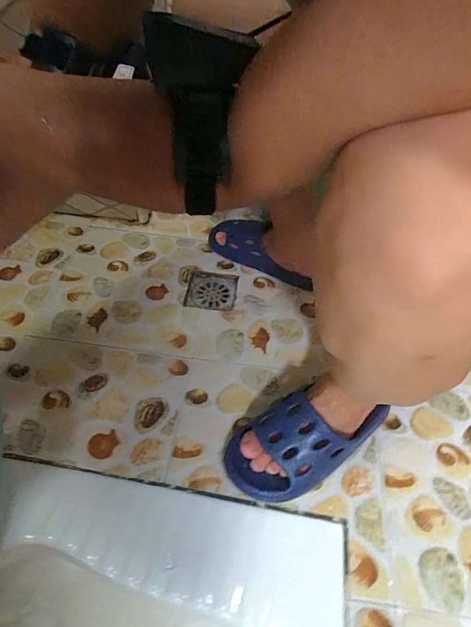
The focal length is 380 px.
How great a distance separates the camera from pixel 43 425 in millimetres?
560

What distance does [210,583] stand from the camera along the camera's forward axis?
0.447m

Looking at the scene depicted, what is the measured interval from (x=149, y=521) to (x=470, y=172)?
508 millimetres

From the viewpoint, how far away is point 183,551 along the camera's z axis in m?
0.465

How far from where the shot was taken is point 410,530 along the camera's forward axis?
1.592 ft

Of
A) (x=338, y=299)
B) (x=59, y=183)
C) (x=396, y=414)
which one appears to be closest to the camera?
(x=338, y=299)

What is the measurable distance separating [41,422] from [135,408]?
13.7cm

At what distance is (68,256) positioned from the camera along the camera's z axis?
77.7 cm

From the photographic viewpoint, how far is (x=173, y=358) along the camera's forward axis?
2.118ft

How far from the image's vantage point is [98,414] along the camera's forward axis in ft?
1.883

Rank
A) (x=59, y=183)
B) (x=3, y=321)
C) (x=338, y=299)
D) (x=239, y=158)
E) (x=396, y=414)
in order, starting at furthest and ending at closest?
(x=3, y=321)
(x=396, y=414)
(x=59, y=183)
(x=239, y=158)
(x=338, y=299)

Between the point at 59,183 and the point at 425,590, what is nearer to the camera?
the point at 59,183

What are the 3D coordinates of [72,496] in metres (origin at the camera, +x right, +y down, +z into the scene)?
(-0.221, 0.249, 0.511)

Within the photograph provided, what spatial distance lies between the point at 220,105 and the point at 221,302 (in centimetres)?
51.5

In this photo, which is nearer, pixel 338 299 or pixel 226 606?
pixel 338 299

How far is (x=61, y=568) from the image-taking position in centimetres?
53.2

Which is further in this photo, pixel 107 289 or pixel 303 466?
pixel 107 289

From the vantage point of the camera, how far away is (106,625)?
0.516m

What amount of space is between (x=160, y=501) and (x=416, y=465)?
35.9cm

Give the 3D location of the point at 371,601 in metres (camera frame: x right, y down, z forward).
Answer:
(0.160, 0.338, 0.442)

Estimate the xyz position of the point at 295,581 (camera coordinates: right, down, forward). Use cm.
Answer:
(7.2, 32.1, 45.2)

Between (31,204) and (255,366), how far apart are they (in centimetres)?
41.5

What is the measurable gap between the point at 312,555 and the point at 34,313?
59.8 cm
